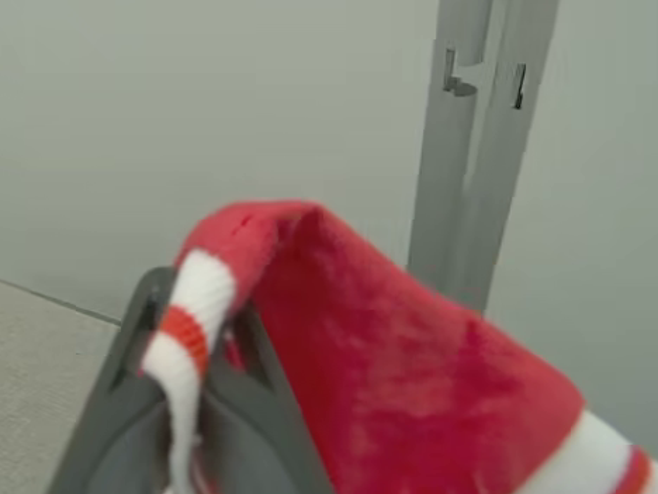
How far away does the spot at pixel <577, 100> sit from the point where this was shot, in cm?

around 54.7 centimeters

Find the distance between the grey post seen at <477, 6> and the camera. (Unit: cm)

around 53.4 centimeters

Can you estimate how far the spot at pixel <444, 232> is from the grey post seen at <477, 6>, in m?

around 0.191 meters

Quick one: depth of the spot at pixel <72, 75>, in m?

around 0.681 meters

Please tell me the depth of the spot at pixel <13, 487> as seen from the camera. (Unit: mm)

around 363 millimeters

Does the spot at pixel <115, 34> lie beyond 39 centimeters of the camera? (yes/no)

yes

